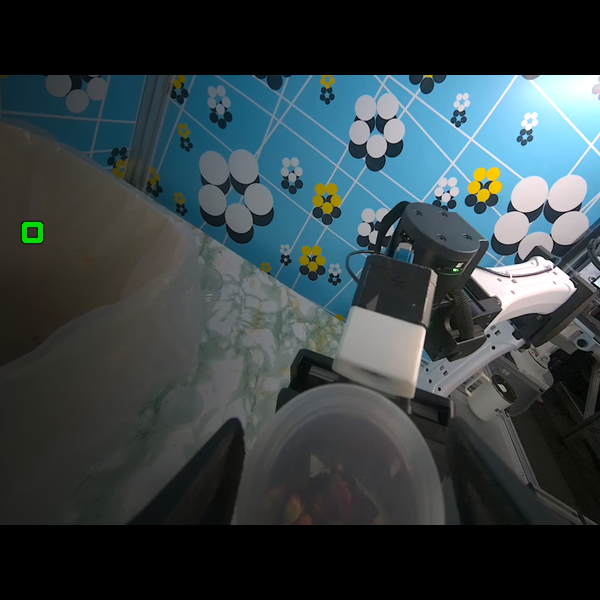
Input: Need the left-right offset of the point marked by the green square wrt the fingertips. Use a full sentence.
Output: To be in line with the point marked by the green square, the fingertips should slide 32.0 centimeters to the left.
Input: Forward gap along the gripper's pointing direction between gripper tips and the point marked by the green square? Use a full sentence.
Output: Measured along the approach axis, the fingertips are short of the point marked by the green square by 21.7 centimeters.
